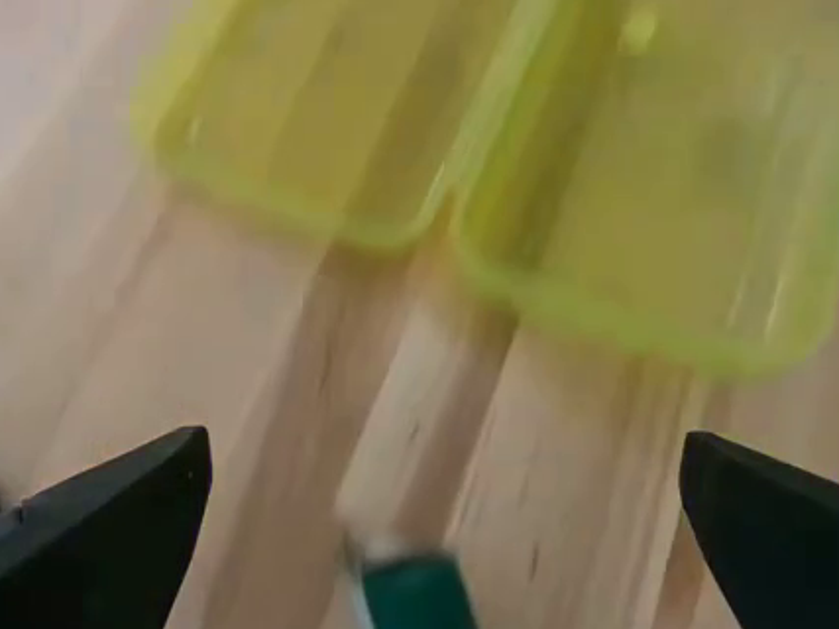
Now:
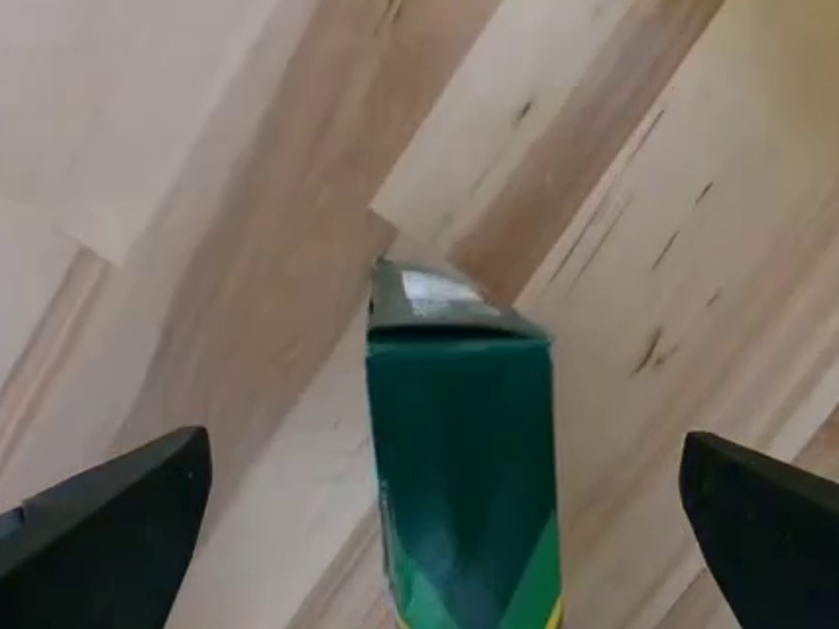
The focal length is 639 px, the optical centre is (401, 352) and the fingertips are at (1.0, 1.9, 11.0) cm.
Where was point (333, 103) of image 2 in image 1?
[296, 453]
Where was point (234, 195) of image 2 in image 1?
[244, 515]
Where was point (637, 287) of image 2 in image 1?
[514, 520]
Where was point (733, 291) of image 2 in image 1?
[574, 512]
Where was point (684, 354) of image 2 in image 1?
[558, 557]
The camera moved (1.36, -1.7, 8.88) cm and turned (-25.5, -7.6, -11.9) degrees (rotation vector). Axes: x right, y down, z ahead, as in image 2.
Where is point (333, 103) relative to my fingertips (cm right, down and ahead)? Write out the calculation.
In image 1: (296, 453)
Lens distortion: small
Without the rotation = (296, 453) rotated by (25.5, 7.6, 11.9) degrees = (392, 149)
Shift in x = 392 - 333 = 59 px
Pixels from centre = 392 - 401 = -9 px
Depth = (focal length * move right - pixels from centre * move ahead) / shift = (639 * 1.36 - (-9) * 8.88) / 59 = (869.04 - (-79.92)) / 59 = 948.96 / 59 = 16.1 cm
Right of the camera = (x - centre x) * depth / focal length = (333 - 401) * 16.1 / 639 = -1.7 cm
Down from the camera = (y - centre y) * depth / focal length = (103 - 352) * 16.1 / 639 = -6.3 cm
From the fingertips = (right, down, depth) - fingertips = (-1.7, -6.3, 16.1) - (1.0, 1.9, 11.0) = (-2.7, -8.2, 5.1) cm
Between the fingers? no
